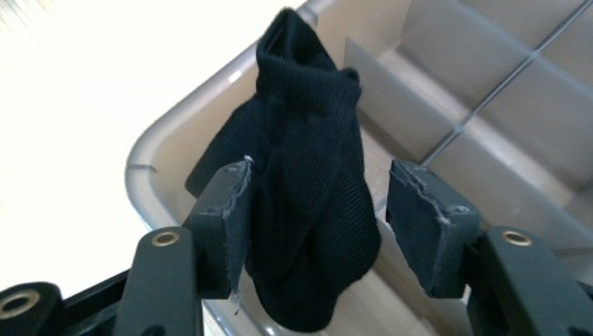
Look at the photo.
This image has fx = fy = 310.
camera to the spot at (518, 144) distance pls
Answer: roughly 0.191 m
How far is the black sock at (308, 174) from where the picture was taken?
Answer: roughly 0.087 m
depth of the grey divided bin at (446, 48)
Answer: roughly 0.189 m
